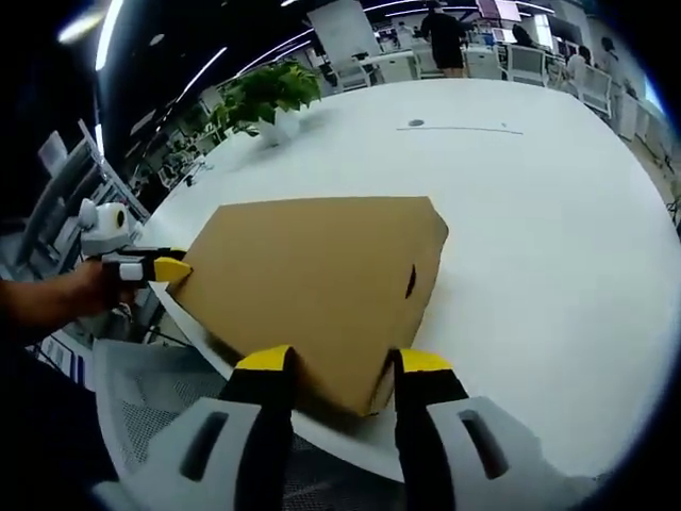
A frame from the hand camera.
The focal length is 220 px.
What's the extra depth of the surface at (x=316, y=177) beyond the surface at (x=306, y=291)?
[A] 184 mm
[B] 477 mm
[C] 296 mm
[C] 296 mm
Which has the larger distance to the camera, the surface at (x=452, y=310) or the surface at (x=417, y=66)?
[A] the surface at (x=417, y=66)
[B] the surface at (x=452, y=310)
[A] the surface at (x=417, y=66)
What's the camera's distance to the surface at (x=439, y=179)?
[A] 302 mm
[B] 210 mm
[A] 302 mm
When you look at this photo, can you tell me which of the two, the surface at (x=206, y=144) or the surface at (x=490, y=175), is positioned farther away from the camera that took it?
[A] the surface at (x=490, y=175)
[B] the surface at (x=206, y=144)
[B] the surface at (x=206, y=144)
